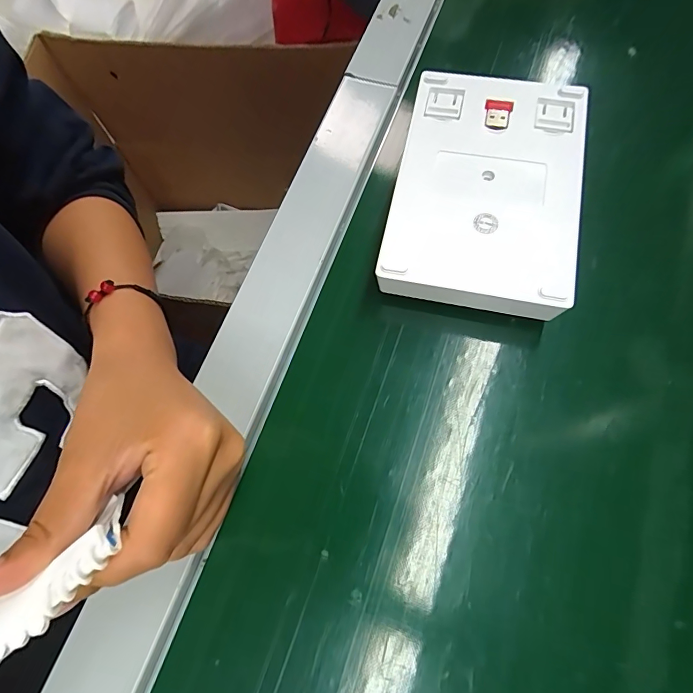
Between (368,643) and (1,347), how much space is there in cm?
20.9

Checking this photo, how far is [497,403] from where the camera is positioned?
0.219m

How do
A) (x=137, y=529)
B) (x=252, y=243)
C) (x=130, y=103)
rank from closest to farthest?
(x=137, y=529), (x=130, y=103), (x=252, y=243)

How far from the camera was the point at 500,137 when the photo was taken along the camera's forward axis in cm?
23.5

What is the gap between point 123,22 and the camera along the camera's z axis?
100.2cm

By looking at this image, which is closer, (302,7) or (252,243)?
(302,7)

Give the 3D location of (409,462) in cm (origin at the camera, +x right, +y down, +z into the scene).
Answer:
(3.2, 5.8, 21.3)

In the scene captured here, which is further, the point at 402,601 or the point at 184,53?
the point at 184,53

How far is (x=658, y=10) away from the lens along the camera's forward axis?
0.642m

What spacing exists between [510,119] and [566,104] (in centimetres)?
3.4

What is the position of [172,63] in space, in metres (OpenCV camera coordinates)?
(-0.276, -0.449, 0.674)

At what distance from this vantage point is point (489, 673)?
0.181 m

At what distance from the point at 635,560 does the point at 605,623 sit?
0.110 meters

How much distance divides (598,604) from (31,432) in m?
0.843

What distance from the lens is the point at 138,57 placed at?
0.687m

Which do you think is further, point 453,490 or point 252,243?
point 252,243

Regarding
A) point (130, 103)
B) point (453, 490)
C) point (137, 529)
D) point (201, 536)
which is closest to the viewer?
point (137, 529)

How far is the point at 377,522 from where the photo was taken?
0.674ft

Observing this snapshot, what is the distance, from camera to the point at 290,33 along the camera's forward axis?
2.943 ft

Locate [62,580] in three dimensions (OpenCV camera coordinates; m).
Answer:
(-0.086, 0.071, 0.129)

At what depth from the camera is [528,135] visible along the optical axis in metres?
0.233

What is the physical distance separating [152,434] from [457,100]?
0.237 m

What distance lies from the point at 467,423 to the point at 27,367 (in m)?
0.212
